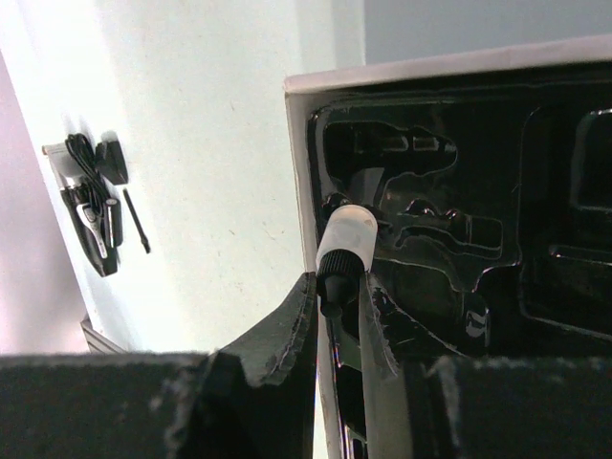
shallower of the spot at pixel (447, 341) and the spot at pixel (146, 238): the spot at pixel (447, 341)
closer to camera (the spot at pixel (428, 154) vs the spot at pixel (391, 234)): the spot at pixel (428, 154)
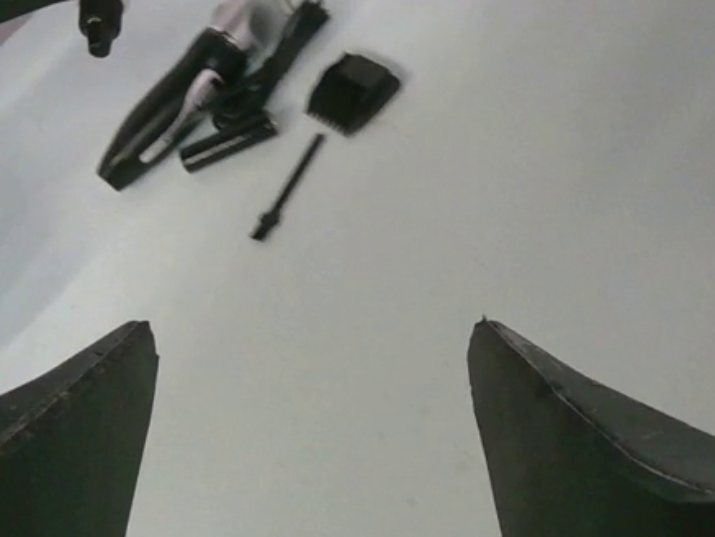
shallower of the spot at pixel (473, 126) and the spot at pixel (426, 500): the spot at pixel (426, 500)
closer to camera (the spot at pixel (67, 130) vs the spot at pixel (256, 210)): the spot at pixel (256, 210)
